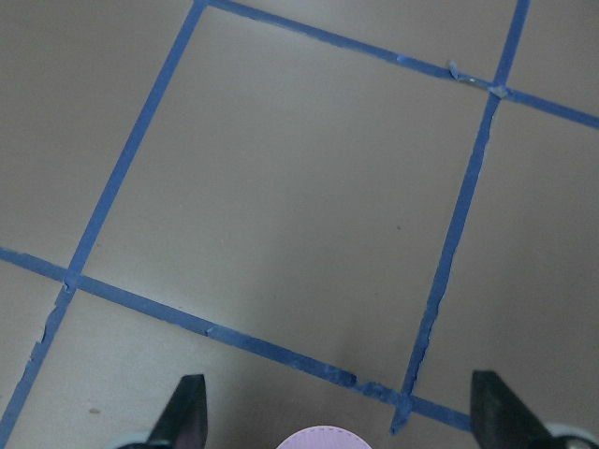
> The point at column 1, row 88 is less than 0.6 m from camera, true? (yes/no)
yes
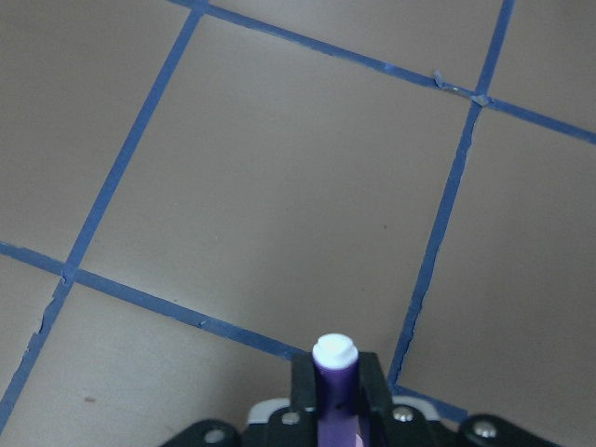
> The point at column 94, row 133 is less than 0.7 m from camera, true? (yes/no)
yes
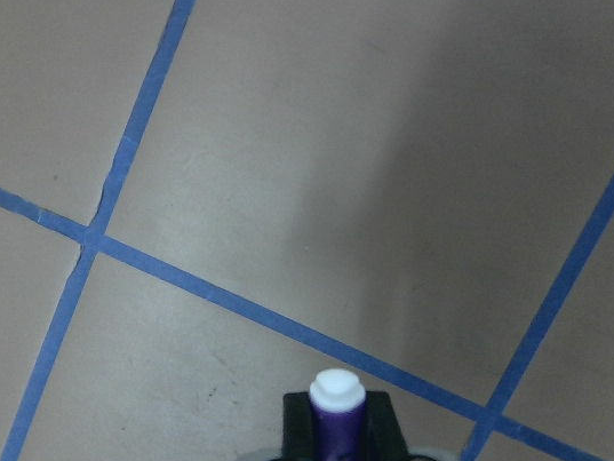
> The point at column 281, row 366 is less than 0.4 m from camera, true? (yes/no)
yes
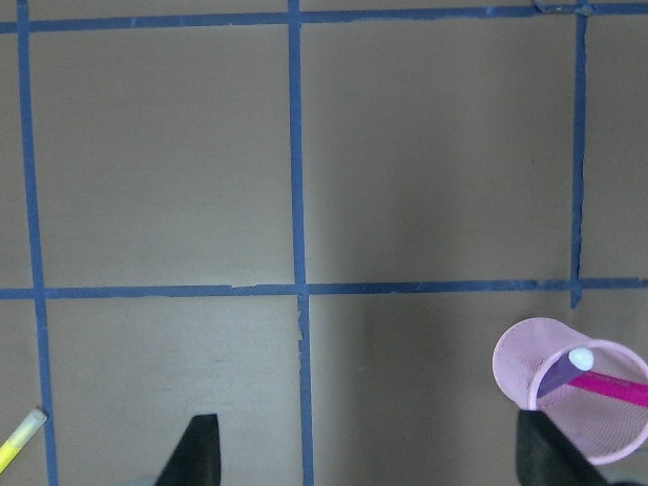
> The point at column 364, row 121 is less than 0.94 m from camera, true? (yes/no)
yes
